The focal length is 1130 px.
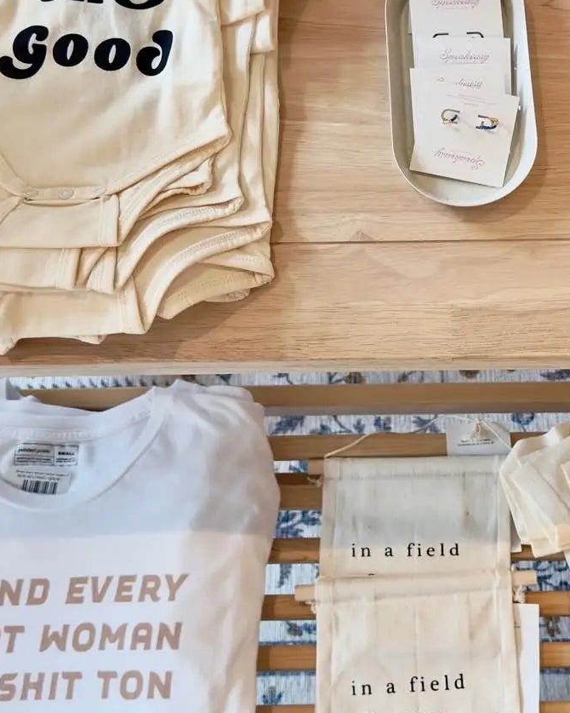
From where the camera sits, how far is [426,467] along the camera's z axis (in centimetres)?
118

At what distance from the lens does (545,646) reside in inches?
44.9

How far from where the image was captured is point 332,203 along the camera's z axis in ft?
3.02

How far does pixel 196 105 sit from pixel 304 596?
1.67 feet

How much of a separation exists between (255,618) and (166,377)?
459 mm

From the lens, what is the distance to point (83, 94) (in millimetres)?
903

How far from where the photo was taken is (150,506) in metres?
1.12

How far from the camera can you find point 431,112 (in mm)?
913

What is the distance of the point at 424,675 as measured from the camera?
3.69ft

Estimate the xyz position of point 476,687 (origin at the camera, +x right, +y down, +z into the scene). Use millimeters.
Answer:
(186, 317, 1117)

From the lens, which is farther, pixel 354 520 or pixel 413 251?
pixel 354 520

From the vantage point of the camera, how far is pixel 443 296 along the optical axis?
2.91 feet

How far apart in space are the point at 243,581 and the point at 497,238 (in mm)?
422

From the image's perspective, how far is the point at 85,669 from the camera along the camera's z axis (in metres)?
1.11

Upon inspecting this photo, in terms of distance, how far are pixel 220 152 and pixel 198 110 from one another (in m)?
0.04

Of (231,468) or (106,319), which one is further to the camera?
(231,468)

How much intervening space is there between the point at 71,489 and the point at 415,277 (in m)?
0.44

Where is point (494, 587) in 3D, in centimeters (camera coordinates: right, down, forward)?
(21, 23, 113)

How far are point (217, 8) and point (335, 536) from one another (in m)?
0.54

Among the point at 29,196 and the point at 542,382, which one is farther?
the point at 542,382

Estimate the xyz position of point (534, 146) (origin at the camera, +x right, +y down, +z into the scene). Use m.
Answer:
(0.20, -0.17, 0.90)
